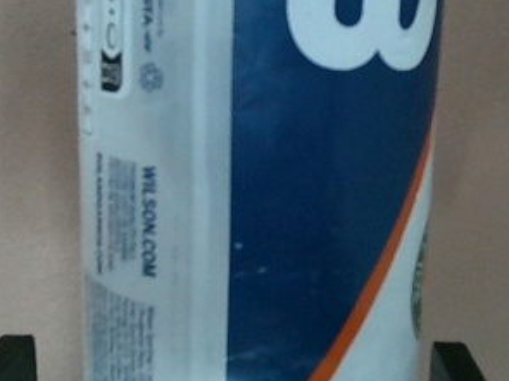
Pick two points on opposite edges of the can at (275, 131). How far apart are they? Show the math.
Physical size ≈ 6.4 cm
Opposite edges: (80, 131), (432, 131)
Size in pixels = 432 - 80 = 352 px
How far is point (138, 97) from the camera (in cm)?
10.9
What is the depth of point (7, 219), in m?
0.181
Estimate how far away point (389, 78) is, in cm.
11.1
